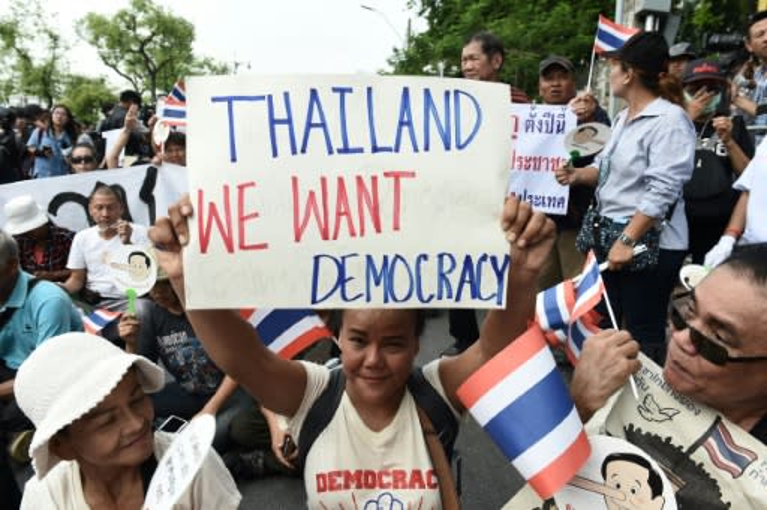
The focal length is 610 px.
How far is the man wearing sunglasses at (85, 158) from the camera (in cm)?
602.0
